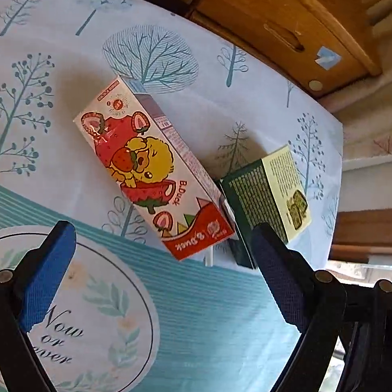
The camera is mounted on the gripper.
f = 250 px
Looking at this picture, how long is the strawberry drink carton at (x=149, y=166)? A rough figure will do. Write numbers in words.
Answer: Five inches.
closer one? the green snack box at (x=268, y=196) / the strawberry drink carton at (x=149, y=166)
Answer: The strawberry drink carton.
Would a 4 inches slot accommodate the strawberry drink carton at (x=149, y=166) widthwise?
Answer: Yes.
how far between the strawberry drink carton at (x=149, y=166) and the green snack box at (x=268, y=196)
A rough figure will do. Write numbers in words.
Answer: Four inches.
